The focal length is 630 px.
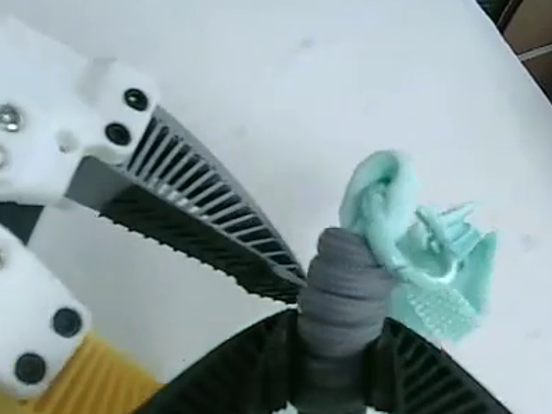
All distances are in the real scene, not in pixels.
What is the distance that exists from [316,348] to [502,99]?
466 millimetres

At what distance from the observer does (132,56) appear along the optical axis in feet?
1.433

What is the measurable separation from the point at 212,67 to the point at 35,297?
0.348 metres

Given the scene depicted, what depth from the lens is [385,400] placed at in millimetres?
113

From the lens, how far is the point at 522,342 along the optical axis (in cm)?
41.2

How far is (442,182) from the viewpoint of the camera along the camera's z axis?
462 mm

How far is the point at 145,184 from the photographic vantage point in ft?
0.505

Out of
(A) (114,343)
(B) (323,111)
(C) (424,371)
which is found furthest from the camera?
(B) (323,111)

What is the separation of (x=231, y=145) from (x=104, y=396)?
0.302 metres

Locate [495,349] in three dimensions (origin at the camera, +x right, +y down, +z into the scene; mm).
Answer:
(147, 96, 404)

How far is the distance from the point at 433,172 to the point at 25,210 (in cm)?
36.8

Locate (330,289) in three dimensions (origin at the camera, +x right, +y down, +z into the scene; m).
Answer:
(0.010, 0.016, 0.119)

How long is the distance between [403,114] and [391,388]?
395 mm

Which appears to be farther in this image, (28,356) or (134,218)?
(134,218)

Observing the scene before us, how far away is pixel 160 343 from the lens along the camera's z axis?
0.347m

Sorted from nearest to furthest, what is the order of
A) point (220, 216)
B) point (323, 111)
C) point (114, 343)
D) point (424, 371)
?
point (424, 371) → point (220, 216) → point (114, 343) → point (323, 111)

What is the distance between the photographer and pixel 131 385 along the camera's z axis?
0.451ft

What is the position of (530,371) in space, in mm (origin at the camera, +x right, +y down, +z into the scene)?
(171, 111, 402)

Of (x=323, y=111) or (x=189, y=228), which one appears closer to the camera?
(x=189, y=228)

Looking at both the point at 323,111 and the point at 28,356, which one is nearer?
the point at 28,356

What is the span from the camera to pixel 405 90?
0.498m

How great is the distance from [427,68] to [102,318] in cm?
33.0

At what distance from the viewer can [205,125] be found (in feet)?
1.398
